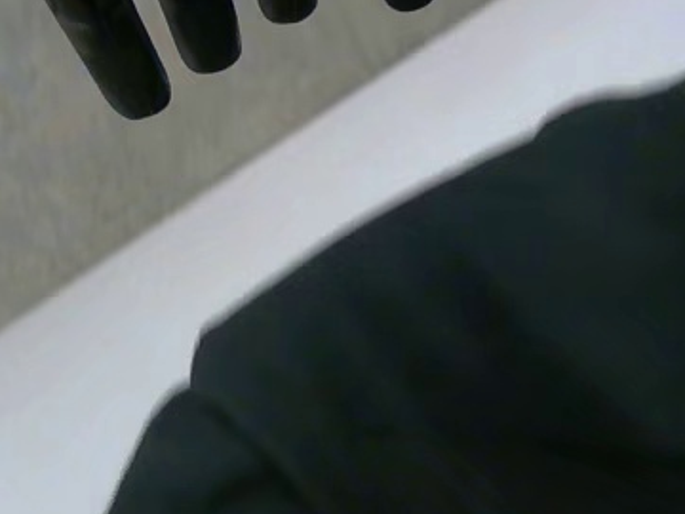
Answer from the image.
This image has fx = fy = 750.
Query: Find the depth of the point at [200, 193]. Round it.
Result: 68 cm.
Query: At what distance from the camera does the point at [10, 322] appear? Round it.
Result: 67 cm.
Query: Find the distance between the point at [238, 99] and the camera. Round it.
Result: 66 cm.
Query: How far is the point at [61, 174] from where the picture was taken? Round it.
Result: 64 cm.
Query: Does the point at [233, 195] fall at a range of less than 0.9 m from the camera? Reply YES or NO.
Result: YES.
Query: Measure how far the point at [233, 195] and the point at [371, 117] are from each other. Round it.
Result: 13 cm.
